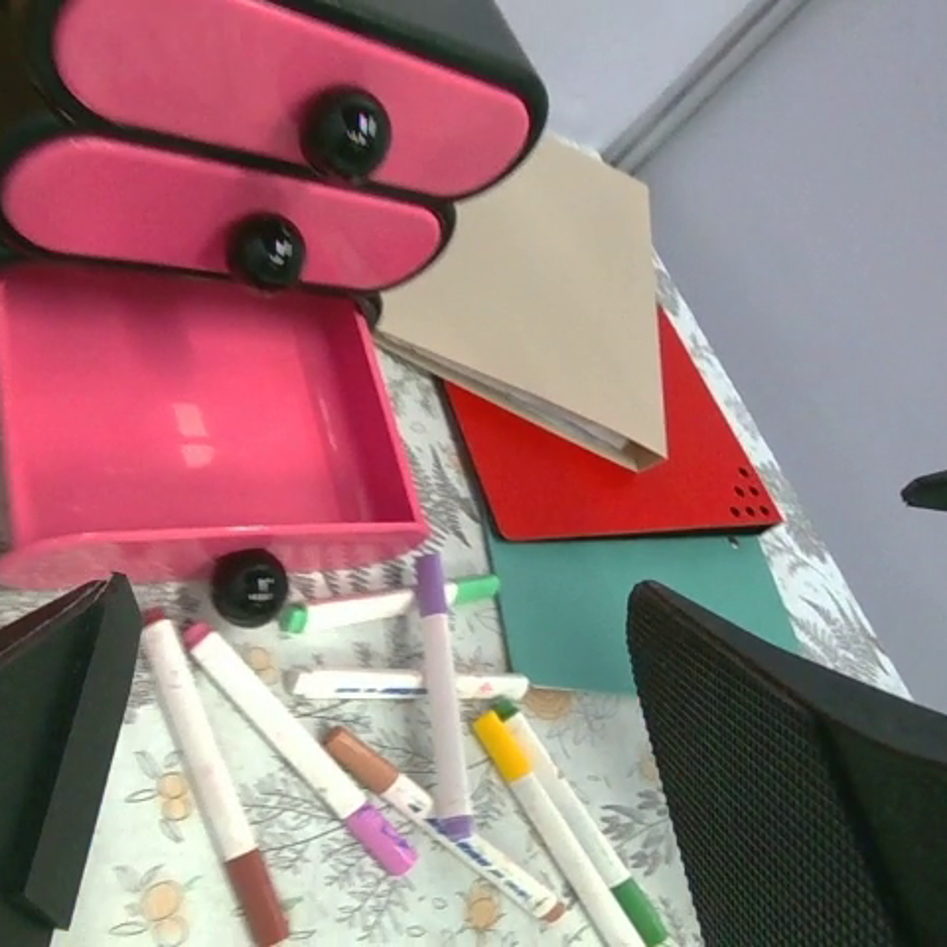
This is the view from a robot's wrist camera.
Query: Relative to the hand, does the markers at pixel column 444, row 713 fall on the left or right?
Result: Right
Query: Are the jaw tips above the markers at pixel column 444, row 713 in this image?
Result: Yes
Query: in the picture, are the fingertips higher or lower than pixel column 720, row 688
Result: Higher
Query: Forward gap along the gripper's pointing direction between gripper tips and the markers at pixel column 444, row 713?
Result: ~7 cm
